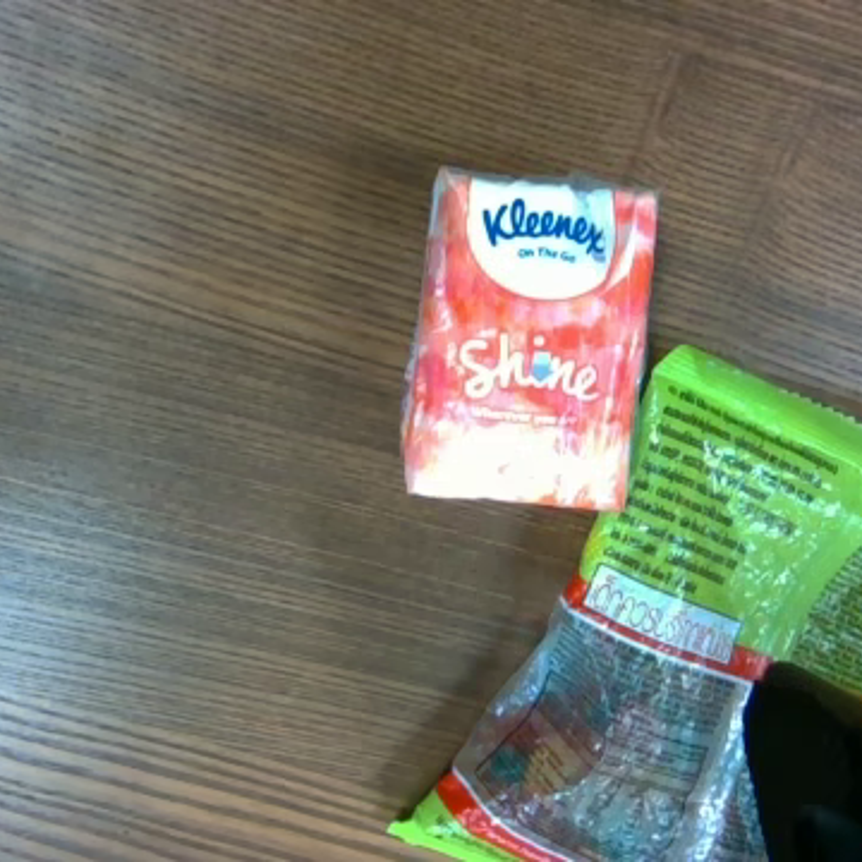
> State the distance between the gripper fingertips and the packet at pixel 539,259.
a) 7.5 inches b) 12.7 inches c) 4.4 inches
c
